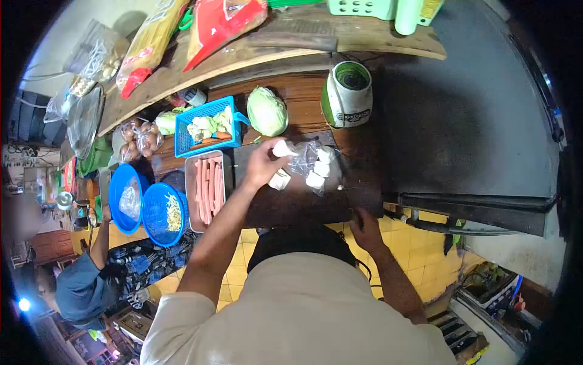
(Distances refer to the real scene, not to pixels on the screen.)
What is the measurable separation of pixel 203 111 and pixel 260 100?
0.790ft

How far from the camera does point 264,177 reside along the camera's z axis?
433 mm

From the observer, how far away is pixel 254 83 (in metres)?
0.652

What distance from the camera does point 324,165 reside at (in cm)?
57.3

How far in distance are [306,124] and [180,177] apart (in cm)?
54.2

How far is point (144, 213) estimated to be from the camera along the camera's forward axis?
584 millimetres

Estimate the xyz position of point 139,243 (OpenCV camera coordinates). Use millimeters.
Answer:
(-892, 308, 837)

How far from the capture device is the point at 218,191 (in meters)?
0.607

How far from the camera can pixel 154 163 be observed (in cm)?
70.7

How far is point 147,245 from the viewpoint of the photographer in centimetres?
86.7

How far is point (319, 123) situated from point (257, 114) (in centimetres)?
22.2

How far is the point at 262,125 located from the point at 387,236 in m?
1.390

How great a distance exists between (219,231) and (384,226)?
1.408 m

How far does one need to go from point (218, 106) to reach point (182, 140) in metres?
0.188

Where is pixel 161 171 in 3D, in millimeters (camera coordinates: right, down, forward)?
(-571, -98, 714)

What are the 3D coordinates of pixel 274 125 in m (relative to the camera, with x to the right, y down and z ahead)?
(-0.037, -0.215, 0.570)

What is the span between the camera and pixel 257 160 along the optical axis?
0.427 metres

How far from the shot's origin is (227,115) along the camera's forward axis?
57.8 centimetres
